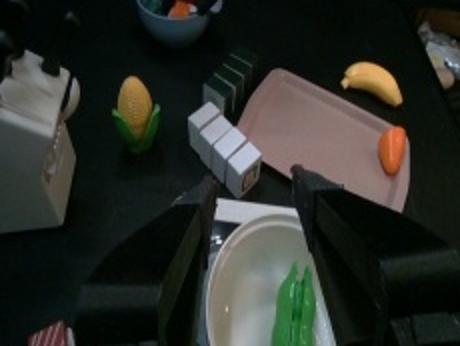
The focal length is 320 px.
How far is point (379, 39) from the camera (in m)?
0.598
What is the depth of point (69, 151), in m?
0.350
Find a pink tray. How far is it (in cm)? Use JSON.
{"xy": [289, 119], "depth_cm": 45.1}
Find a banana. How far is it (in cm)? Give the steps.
Pixel: (367, 77)
Opposite edges: (347, 71), (399, 90)
Size in pixels = √((399 − 347)² + (90 − 71)²) = 55 px
True size ≈ 8.3 cm
Distance from the camera = focal length × true size ÷ size in pixels = 320 × 8.3 ÷ 55 = 48.3 cm
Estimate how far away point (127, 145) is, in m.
0.399
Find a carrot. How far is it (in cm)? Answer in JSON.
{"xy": [393, 143], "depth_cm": 40.6}
